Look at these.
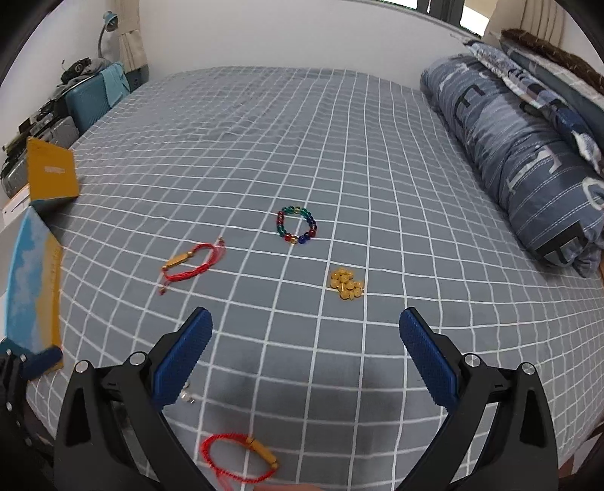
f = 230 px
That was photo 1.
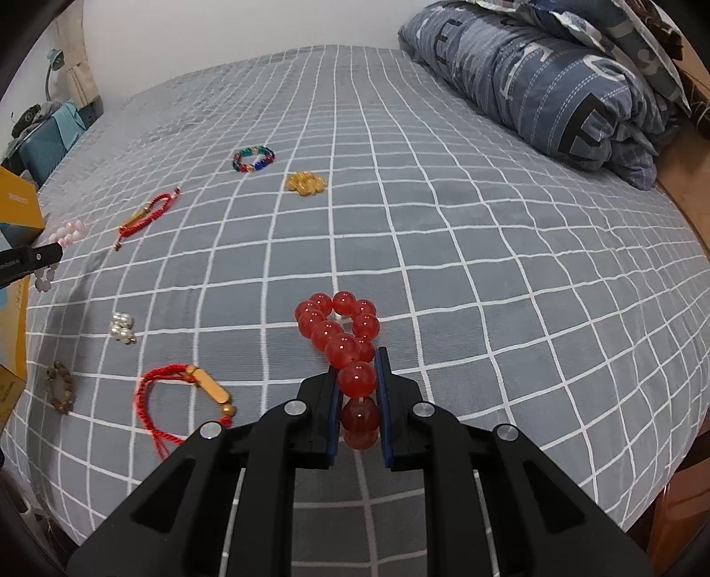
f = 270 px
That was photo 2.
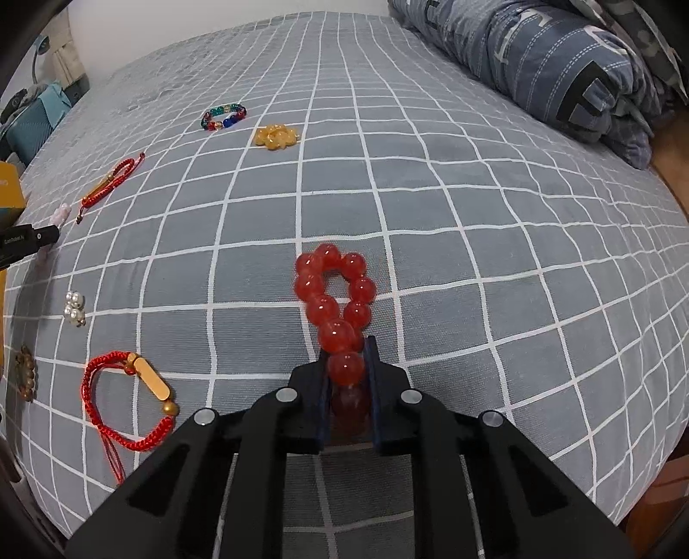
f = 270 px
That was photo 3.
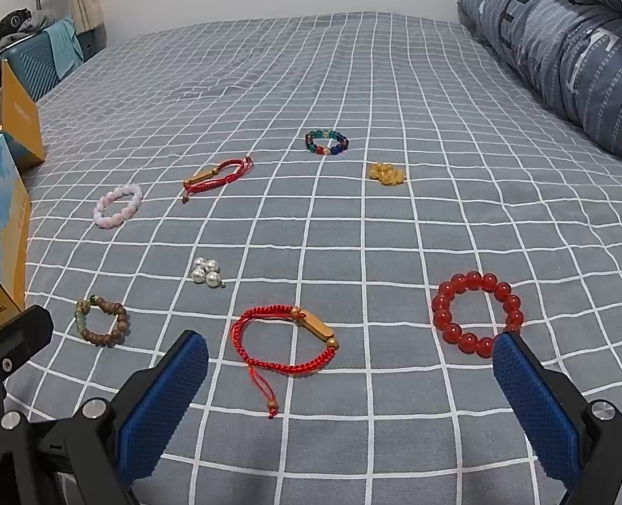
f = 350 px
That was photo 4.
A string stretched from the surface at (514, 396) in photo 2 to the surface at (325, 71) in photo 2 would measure 88.7 centimeters.
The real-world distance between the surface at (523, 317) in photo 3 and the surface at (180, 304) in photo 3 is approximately 19.0 centimeters.
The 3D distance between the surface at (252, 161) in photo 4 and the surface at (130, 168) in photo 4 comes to 18.4 centimeters.
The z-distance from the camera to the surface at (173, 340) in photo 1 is 7.4 centimeters.
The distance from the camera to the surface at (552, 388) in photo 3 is 10.4 centimeters.
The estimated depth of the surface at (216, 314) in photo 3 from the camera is 12.1 centimeters.
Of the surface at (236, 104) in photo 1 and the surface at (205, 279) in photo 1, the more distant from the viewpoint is the surface at (236, 104) in photo 1.
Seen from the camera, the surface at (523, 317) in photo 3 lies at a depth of 12.5 centimeters.
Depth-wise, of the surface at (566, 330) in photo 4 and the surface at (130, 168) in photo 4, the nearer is the surface at (566, 330) in photo 4.
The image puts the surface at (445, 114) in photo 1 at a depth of 61.2 centimeters.
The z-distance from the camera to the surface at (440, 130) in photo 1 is 62.4 centimeters.
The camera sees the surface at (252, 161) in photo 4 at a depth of 41.6 centimeters.
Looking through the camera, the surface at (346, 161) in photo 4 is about 40.0 centimeters away.
